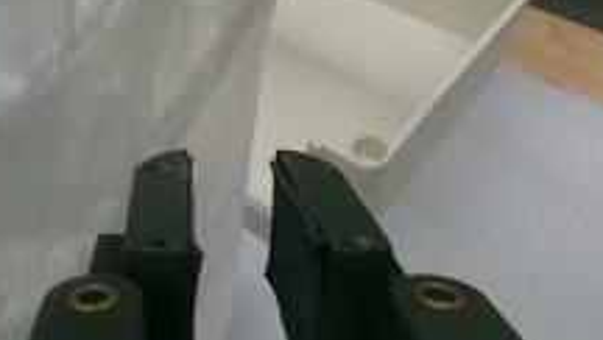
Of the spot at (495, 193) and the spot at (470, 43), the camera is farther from the spot at (470, 43).
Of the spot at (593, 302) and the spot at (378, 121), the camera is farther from the spot at (378, 121).
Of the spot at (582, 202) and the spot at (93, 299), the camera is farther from the spot at (582, 202).
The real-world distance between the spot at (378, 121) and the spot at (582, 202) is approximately 121 mm.
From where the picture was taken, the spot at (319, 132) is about 397 mm away.
